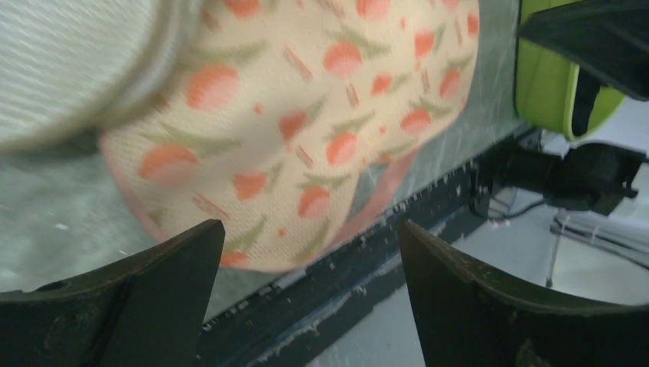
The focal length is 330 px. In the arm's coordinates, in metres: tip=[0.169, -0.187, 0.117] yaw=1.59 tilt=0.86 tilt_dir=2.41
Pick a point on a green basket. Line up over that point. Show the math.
Green basket: pixel (546, 73)
Where the gripper would land: (253, 192)
Error right in the image ≈ 0.410 m
Error up in the image ≈ 0.078 m
Image right, in the arm's axes = (cos(yaw), sin(yaw)) = (cos(1.59), sin(1.59)) = (-0.019, 1.000)
Image up, in the arm's axes = (-sin(yaw), cos(yaw)) = (-1.000, -0.019)
Move = error right × image right + error up × image up = 0.410 × (-0.019, 1.000) + 0.078 × (-1.000, -0.019) = (-0.086, 0.409) m
Target = tip + move = (0.169, -0.187) + (-0.086, 0.409) = (0.083, 0.222) m
Distance to move = √((-0.086)² + 0.409²) = 0.418 m
Lined up already (within 0.02 m)? 0.418 ≥ 0.02, so no
